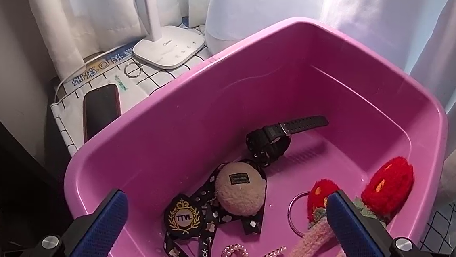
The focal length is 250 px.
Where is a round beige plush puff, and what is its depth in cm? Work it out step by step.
Position in the image: (241, 188)
Opposite edges: (239, 216), (241, 161)
Size in the image = sqrt((241 - 239)**2 + (216 - 161)**2) = 55 px
Physical size ~ 7.3 cm
Distance = focal length * physical size / size in the image = 250 * 7.3 / 55 = 33.2 cm
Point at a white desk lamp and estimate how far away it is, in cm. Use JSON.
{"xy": [169, 49], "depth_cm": 53.0}
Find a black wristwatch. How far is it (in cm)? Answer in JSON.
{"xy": [270, 140], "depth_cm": 33.1}
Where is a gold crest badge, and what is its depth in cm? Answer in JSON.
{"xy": [183, 217], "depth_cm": 31.6}
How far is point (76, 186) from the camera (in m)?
0.161
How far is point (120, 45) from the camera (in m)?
0.551
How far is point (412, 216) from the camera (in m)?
0.152
